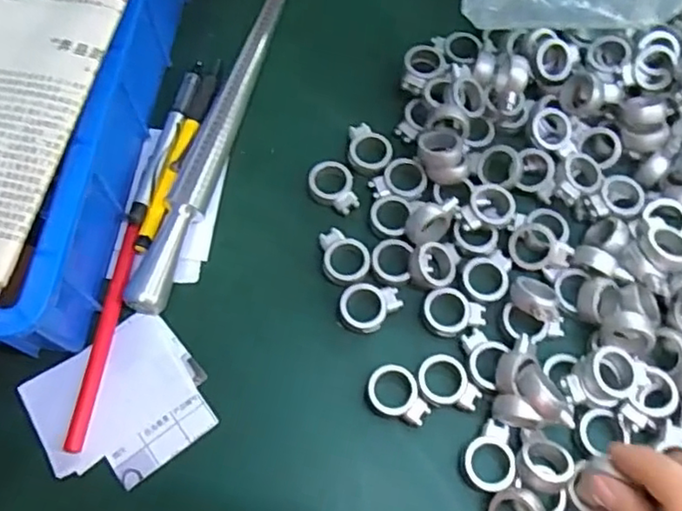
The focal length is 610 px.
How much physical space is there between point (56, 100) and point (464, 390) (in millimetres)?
238

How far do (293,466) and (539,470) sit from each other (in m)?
0.121

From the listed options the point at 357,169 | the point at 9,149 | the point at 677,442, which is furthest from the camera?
the point at 357,169

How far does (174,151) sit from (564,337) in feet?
0.805

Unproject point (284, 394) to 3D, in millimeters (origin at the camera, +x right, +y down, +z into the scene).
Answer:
(-30, 73, 319)

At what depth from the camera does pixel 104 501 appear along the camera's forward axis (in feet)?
0.976

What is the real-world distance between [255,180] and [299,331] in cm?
9.8

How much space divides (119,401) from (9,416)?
0.178 feet

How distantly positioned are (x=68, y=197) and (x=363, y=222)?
0.161 metres

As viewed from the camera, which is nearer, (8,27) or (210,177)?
(8,27)

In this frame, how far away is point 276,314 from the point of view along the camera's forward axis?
1.104 feet

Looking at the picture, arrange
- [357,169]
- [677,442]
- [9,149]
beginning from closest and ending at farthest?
[9,149], [677,442], [357,169]

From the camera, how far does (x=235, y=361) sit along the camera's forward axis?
0.327m

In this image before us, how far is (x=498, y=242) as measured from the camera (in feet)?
1.159

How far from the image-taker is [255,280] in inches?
13.56

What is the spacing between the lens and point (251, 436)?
311 mm

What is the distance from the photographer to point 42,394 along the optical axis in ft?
1.029

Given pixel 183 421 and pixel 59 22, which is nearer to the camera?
pixel 59 22

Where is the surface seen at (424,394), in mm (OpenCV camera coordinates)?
(43, 72, 315)

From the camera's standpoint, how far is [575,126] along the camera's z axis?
375 millimetres

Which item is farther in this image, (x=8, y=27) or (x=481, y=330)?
(x=481, y=330)

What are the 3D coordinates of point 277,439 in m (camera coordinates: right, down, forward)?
(-0.033, 0.094, 0.310)

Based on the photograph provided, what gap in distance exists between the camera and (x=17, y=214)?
0.242 m
